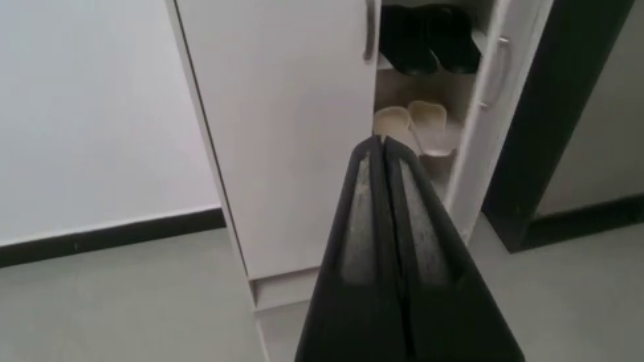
Q1. closest to cam between point (17,165) and point (520,279)?
a) point (520,279)
b) point (17,165)
A1. b

Q2. Which object lies further away from the lens, point (248,238) or point (100,235)?
a) point (100,235)
b) point (248,238)
A2. a

Q3. Let me know whether point (497,238) is farther from the camera than 0.81 meters.
a) Yes
b) No
A3. a

Q4. Along the viewing direction, how far away is point (220,188)?
a) 0.674 meters
b) 0.383 meters
A4. a

Q5. depth of point (594,243)
a) 0.564 meters
b) 1.123 meters
A5. b

Q6. If you stretched a string from point (17,165) straight to point (497,238), how long would it be?
a) 2.450 meters
b) 1.115 meters
c) 0.507 meters
A6. b

